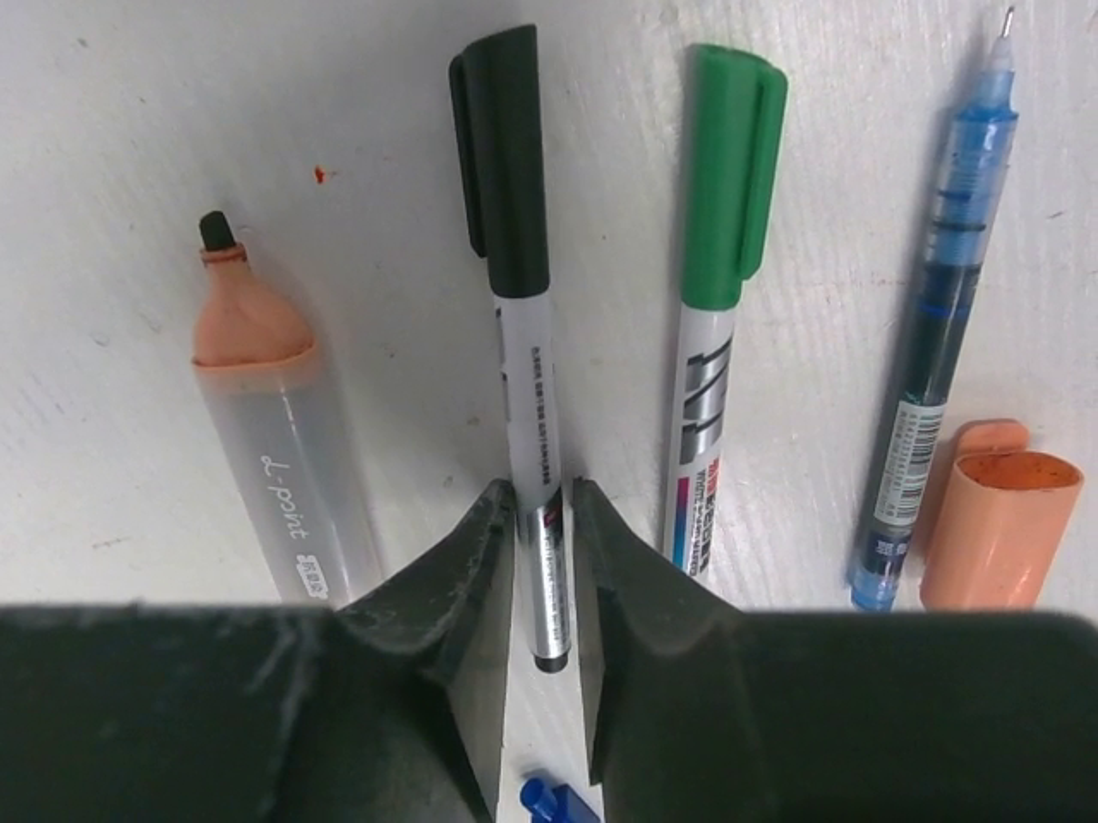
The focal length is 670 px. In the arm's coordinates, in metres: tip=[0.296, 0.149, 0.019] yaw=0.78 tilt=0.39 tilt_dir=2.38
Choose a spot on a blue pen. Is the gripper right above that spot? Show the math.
Blue pen: at (982, 132)
Where the gripper would land: (545, 495)
Offset right in the image ~ 0.071 m
Offset up in the image ~ 0.076 m
Image right, in the arm's axes = (cos(yaw), sin(yaw)) = (cos(0.78), sin(0.78)) = (0.711, 0.703)
Image up, in the arm's axes = (-sin(yaw), cos(yaw)) = (-0.703, 0.711)
Move = offset right * image right + offset up * image up = 0.071 * (0.711, 0.703) + 0.076 * (-0.703, 0.711) = (-0.003, 0.104) m
Goal = tip + move = (0.296, 0.149) + (-0.003, 0.104) = (0.293, 0.253) m
Length of the move = sqrt((-0.003)**2 + 0.104**2) = 0.104 m
Lined up (within 0.02 m)? 0.104 >= 0.02, so no
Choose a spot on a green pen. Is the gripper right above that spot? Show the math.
Green pen: at (742, 90)
Where the gripper would land: (545, 495)
Offset right in the image ~ 0.030 m
Offset up in the image ~ 0.081 m
Image right, in the arm's axes = (cos(yaw), sin(yaw)) = (cos(0.78), sin(0.78)) = (0.711, 0.703)
Image up, in the arm's axes = (-sin(yaw), cos(yaw)) = (-0.703, 0.711)
Move = offset right * image right + offset up * image up = 0.030 * (0.711, 0.703) + 0.081 * (-0.703, 0.711) = (-0.036, 0.079) m
Goal = tip + move = (0.296, 0.149) + (-0.036, 0.079) = (0.260, 0.228) m
Length of the move = sqrt((-0.036)**2 + 0.079**2) = 0.087 m
Lined up (within 0.02 m)? 0.087 >= 0.02, so no
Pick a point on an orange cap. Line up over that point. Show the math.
Orange cap: at (1013, 496)
Where the gripper would land: (545, 495)
Offset right in the image ~ 0.093 m
Offset up in the image ~ 0.011 m
Image right, in the arm's axes = (cos(yaw), sin(yaw)) = (cos(0.78), sin(0.78)) = (0.711, 0.703)
Image up, in the arm's axes = (-sin(yaw), cos(yaw)) = (-0.703, 0.711)
Move = offset right * image right + offset up * image up = 0.093 * (0.711, 0.703) + 0.011 * (-0.703, 0.711) = (0.058, 0.073) m
Goal = tip + move = (0.296, 0.149) + (0.058, 0.073) = (0.354, 0.222) m
Length of the move = sqrt(0.058**2 + 0.073**2) = 0.093 m
Already lined up (within 0.02 m)? 0.093 >= 0.02, so no
